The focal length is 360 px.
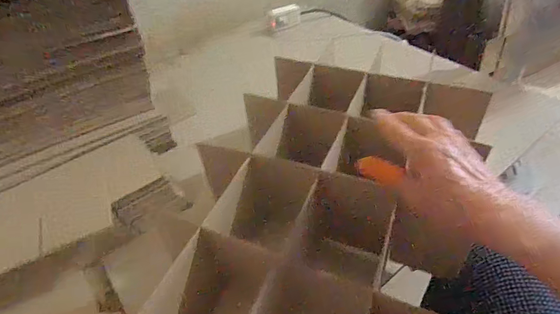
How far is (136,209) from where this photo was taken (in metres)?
0.55

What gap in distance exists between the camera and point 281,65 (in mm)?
627

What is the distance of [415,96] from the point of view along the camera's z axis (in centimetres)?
54.1

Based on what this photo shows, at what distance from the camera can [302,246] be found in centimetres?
39.6

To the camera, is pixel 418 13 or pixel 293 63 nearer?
pixel 293 63

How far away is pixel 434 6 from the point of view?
1.32 meters

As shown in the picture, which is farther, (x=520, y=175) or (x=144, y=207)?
(x=520, y=175)

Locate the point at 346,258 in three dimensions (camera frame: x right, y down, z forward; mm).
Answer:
(75, 114, 398)

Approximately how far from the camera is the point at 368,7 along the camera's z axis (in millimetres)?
1346

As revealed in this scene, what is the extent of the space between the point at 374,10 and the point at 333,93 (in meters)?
0.95

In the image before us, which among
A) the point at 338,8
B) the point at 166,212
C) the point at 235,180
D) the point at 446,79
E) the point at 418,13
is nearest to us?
the point at 235,180

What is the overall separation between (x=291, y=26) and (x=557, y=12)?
1.41 m

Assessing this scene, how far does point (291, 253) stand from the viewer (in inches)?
15.55

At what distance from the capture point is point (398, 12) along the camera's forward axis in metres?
1.40

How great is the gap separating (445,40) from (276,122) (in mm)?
1100

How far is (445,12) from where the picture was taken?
1271 millimetres

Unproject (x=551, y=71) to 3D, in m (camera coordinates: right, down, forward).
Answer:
(1.370, -0.432, 1.765)

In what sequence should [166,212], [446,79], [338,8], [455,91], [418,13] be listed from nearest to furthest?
[455,91]
[166,212]
[446,79]
[338,8]
[418,13]

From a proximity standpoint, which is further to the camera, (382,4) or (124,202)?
(382,4)

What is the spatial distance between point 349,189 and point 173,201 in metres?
0.29

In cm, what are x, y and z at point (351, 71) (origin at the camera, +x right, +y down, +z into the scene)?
(11.7, -13.9, 58.0)

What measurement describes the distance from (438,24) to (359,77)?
972mm

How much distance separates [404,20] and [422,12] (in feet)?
0.23
